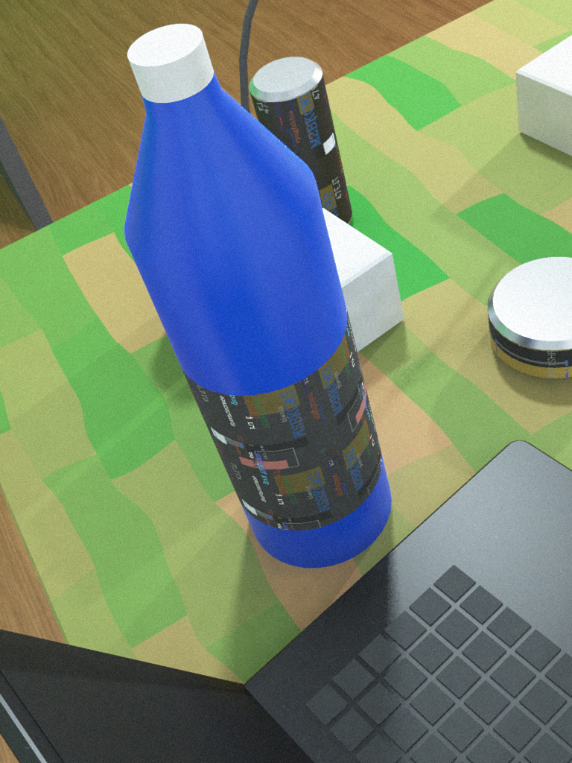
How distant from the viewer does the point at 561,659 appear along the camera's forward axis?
1.601ft

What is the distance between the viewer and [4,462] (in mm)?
683

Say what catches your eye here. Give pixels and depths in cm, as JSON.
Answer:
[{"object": "can", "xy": [303, 124], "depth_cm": 68.8}]

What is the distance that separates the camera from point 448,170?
0.793 metres

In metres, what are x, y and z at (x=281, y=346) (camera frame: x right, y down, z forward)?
(-0.002, -0.016, 0.439)

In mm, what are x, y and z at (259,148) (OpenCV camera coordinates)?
(-11, -95, 399)

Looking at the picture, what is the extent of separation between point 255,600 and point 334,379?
162mm

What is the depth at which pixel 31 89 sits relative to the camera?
2820mm

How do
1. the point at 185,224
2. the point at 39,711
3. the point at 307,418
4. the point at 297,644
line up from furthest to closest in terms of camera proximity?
the point at 297,644, the point at 307,418, the point at 185,224, the point at 39,711

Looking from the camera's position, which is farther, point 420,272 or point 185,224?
point 420,272

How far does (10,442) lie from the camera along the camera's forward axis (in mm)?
695

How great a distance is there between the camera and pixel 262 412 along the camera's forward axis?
46.7 cm

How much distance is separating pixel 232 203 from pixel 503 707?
0.278 meters

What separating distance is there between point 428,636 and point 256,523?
4.55 inches

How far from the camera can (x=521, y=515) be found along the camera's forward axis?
0.549 meters

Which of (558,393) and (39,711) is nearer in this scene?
(39,711)

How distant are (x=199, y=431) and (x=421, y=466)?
0.156 metres

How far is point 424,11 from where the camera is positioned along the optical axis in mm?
2622
